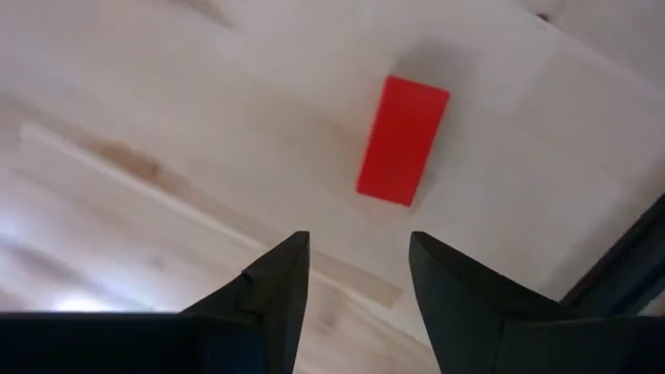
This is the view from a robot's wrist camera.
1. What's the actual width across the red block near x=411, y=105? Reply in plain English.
Somewhere near 2.9 centimeters.
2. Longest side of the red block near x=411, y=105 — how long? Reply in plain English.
I'd put the red block near x=411, y=105 at 5.9 centimeters.
